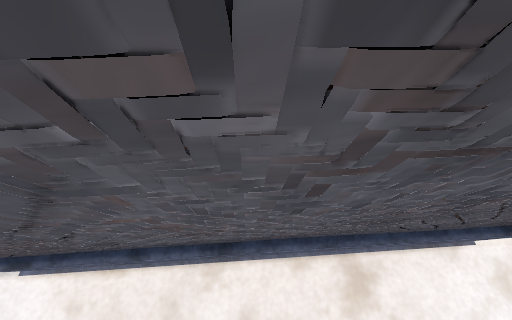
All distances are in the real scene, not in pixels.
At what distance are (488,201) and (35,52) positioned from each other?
797 millimetres

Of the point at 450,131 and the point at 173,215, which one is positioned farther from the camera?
the point at 173,215

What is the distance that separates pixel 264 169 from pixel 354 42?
0.531ft

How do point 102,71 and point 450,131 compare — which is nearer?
point 102,71

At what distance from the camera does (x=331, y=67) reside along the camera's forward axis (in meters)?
0.12

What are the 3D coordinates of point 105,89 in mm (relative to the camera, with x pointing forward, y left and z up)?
(119, 85, 40)

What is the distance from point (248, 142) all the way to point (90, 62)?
0.382 ft

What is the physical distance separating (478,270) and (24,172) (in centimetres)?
277.1

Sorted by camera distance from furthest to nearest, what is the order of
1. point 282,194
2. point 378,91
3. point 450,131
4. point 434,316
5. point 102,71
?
point 434,316 > point 282,194 > point 450,131 > point 378,91 > point 102,71

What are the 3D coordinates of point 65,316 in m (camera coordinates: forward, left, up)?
(1.545, 1.393, -1.144)

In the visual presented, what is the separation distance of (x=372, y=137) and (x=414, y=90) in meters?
0.06

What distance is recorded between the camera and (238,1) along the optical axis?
0.278 ft

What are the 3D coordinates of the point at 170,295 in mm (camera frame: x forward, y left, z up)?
(1623, 657, -1041)

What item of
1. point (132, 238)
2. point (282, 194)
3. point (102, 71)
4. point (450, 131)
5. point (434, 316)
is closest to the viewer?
point (102, 71)

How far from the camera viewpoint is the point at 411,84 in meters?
0.14

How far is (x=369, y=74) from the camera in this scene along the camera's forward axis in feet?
0.41

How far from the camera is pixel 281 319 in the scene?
1582mm

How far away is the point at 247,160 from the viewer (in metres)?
0.22

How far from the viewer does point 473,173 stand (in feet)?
1.02

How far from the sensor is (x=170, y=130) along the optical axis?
0.525ft

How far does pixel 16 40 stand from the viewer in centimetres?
9.1

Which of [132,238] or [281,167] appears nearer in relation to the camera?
[281,167]

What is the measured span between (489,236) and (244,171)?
1.72 meters
